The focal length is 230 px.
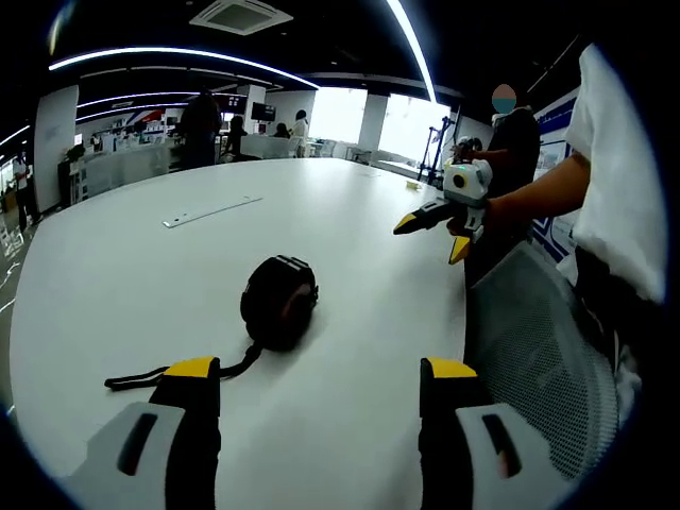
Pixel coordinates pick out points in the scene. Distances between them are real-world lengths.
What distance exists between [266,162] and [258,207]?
33.20 inches

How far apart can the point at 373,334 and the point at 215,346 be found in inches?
7.28

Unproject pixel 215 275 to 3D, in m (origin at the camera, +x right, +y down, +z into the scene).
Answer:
(-0.169, 0.025, 0.297)

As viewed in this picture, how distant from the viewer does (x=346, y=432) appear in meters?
0.152

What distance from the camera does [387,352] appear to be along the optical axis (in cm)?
24.0

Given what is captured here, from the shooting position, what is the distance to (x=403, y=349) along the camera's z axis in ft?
0.808

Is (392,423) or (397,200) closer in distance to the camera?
(392,423)

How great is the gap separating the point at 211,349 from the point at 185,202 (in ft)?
1.607

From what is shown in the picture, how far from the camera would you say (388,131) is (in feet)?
16.019

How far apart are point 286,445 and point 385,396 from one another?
0.108 m

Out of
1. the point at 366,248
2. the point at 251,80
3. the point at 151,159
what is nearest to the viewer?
the point at 366,248

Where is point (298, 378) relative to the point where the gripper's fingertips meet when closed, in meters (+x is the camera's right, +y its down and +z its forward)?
(-0.035, 0.058, 0.078)

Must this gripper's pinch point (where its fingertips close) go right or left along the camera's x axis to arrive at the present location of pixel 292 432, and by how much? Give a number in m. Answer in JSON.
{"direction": "left", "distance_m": 0.035}

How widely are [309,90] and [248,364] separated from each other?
23.690ft

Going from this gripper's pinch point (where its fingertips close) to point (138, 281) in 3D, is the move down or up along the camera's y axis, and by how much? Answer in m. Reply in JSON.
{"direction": "up", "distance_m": 0.025}

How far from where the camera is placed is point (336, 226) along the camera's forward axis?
52.1 centimetres

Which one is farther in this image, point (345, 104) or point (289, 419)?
point (345, 104)

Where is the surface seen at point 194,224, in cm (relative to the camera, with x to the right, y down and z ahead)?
(-29.2, -7.4, 41.6)

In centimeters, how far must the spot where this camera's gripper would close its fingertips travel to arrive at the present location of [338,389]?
10.2

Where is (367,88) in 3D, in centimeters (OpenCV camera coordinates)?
(98.2, -455.8, 465.3)

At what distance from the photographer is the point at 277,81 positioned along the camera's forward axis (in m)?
4.890

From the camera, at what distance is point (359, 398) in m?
0.184

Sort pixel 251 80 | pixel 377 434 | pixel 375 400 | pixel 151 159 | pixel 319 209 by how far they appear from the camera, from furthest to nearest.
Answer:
pixel 251 80 → pixel 151 159 → pixel 319 209 → pixel 375 400 → pixel 377 434

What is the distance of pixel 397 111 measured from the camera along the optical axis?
179.58 inches

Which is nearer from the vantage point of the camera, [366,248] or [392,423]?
[392,423]

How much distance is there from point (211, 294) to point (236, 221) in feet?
0.793

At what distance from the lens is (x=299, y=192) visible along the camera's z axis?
2.387 ft
